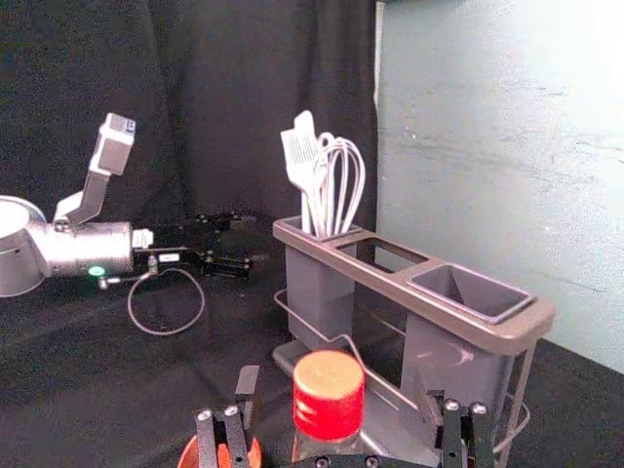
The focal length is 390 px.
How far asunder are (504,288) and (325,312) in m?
0.160

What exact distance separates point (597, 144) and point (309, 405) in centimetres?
70.4

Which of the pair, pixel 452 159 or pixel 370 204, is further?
pixel 370 204

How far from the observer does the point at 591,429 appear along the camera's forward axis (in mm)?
339

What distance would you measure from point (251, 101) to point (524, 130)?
1.867 ft

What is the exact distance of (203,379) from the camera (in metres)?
0.402

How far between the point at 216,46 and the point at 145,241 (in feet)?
1.820

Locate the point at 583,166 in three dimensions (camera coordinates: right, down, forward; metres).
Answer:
(0.463, -0.117, 0.647)

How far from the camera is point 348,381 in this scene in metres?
0.153

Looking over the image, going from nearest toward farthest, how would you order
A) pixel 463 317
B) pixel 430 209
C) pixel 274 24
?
pixel 463 317
pixel 274 24
pixel 430 209

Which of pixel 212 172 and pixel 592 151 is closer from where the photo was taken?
pixel 592 151

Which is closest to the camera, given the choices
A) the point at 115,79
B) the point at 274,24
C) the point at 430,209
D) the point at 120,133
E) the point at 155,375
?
the point at 120,133

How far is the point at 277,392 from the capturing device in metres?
0.384

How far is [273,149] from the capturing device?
0.941 metres

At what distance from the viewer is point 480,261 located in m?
0.842

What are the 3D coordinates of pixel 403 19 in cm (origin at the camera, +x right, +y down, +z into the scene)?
(20.6, -48.6, 85.7)

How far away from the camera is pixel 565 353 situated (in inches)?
17.28

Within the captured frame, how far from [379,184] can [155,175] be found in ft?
1.831

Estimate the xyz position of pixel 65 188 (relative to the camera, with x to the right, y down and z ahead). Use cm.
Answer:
(-47.5, -9.0, 73.7)

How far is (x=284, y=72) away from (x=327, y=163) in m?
0.634

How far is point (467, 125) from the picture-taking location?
2.610 feet

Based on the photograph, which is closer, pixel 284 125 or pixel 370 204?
pixel 284 125

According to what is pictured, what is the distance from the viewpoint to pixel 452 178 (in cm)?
85.0
